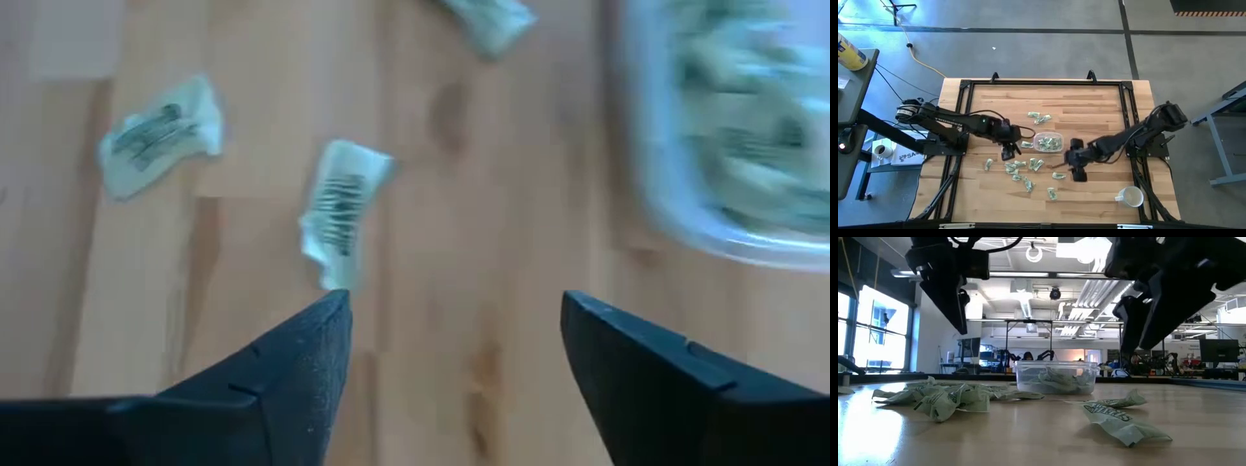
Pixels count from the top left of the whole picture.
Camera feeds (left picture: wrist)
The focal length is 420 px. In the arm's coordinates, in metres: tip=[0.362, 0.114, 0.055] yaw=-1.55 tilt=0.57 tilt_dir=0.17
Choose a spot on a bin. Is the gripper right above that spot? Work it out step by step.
Bin: at (726, 144)
Spot straight below the gripper: (463, 312)
Offset right in the image ≈ 0.101 m
Offset up in the image ≈ 0.063 m
Image right, in the arm's axes = (cos(yaw), sin(yaw)) = (cos(-1.55), sin(-1.55)) = (0.021, -1.000)
Image up, in the arm's axes = (-sin(yaw), cos(yaw)) = (1.000, 0.021)
Move = offset right * image right + offset up * image up = 0.101 * (0.021, -1.000) + 0.063 * (1.000, 0.021) = (0.065, -0.100) m
Target = tip + move = (0.362, 0.114) + (0.065, -0.100) = (0.427, 0.014) m
Length of the move = sqrt(0.065^2 + (-0.100)^2) = 0.119 m
Lined up (within 0.02 m)? 0.119 >= 0.02, so no
